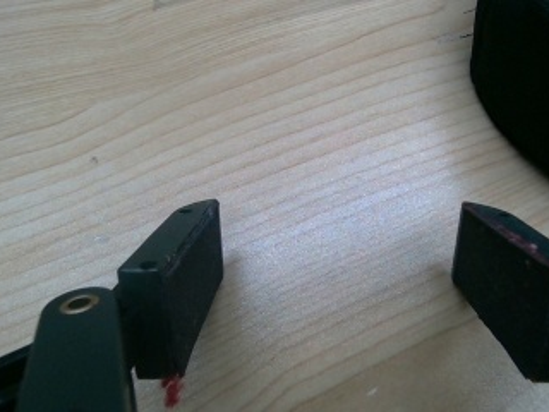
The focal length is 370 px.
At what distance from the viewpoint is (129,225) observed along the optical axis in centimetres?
13.2

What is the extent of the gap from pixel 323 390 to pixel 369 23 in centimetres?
16.9

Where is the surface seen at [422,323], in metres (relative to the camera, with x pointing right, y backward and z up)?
(0.052, -0.126, -0.041)

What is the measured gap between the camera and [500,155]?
0.160m

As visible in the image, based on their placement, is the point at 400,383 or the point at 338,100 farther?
the point at 338,100

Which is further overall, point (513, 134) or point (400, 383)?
point (513, 134)

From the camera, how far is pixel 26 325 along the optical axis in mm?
112

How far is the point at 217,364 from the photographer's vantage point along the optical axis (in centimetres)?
11.6

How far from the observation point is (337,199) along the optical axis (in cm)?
14.4

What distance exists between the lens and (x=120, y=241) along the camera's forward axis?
0.425ft

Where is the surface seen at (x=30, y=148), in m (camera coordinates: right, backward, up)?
(-0.087, -0.140, 0.021)

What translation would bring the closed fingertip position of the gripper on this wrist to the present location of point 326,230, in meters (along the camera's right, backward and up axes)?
(0.001, -0.026, -0.002)

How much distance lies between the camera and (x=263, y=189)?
0.143 metres

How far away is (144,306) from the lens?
0.069 meters

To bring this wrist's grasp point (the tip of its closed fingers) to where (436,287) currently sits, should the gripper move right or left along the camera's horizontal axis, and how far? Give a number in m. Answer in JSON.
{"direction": "right", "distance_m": 0.041}

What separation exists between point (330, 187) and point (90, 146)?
0.301 ft

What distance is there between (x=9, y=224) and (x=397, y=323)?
13.3 centimetres

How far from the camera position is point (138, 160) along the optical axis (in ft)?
0.471

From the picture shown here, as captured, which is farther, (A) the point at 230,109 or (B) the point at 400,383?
(A) the point at 230,109

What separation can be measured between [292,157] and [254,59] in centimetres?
5.2

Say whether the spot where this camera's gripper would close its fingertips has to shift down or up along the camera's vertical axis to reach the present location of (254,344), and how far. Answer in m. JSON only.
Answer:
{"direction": "down", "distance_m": 0.037}

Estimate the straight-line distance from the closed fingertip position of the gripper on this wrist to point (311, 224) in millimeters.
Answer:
27

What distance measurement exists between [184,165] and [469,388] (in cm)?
12.7

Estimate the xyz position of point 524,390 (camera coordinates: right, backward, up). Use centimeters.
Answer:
(7.8, -11.0, -5.8)

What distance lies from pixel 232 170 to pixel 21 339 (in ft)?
0.273
